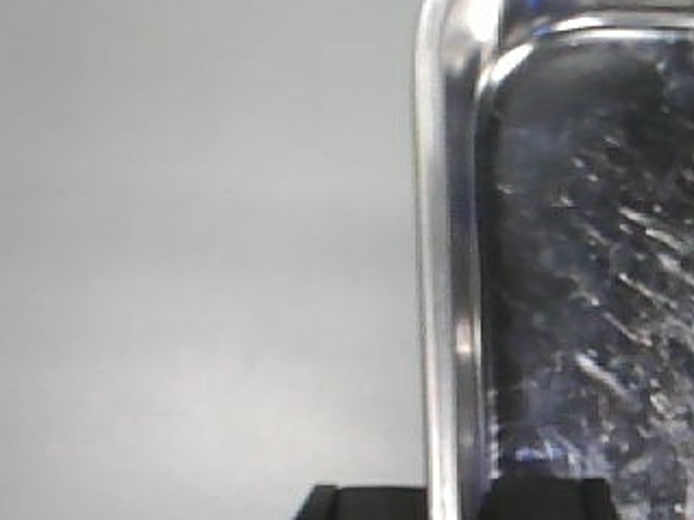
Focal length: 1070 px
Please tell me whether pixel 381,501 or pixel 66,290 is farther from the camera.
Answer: pixel 66,290
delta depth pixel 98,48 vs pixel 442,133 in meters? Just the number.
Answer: 1.107
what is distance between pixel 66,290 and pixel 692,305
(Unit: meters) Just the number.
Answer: 1.188
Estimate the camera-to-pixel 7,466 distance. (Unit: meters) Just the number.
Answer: 1.240
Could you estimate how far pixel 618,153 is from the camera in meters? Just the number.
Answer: 0.200
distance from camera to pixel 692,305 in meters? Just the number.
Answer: 0.192
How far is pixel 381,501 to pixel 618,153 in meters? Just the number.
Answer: 0.111
